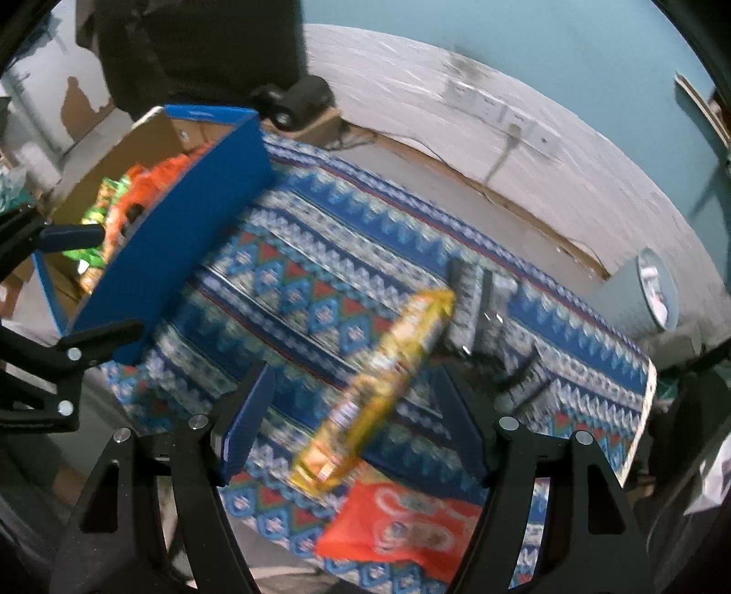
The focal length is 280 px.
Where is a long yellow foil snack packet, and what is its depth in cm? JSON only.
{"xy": [382, 383], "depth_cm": 22.7}
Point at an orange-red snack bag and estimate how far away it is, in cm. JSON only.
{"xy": [402, 530], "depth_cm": 17.1}
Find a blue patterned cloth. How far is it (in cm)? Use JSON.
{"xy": [320, 292], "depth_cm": 29.2}
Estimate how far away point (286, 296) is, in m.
0.285
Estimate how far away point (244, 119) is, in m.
0.246
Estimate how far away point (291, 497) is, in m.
0.207
